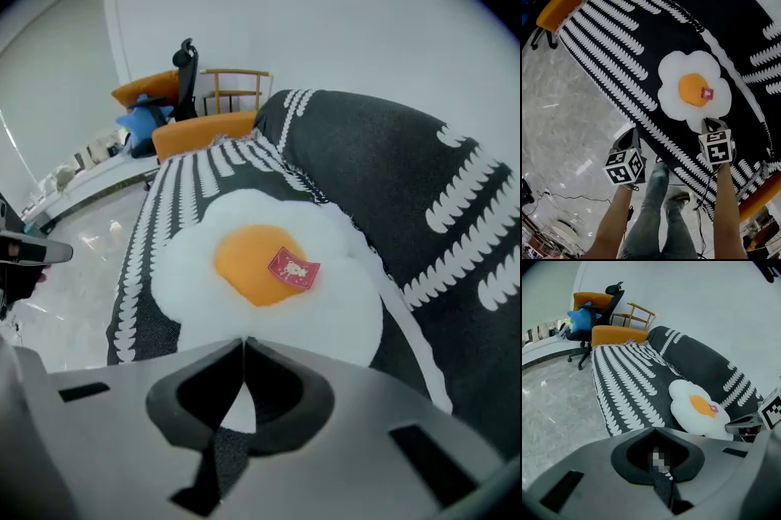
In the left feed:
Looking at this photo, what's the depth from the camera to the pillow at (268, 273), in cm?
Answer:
17.1 cm
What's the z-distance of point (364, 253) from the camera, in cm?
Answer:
28.3 cm
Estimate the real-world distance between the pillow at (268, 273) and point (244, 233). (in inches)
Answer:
2.9 in
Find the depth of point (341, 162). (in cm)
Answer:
31.9 cm
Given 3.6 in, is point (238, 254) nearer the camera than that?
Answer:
no
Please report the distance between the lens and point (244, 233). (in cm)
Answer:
21.1 cm
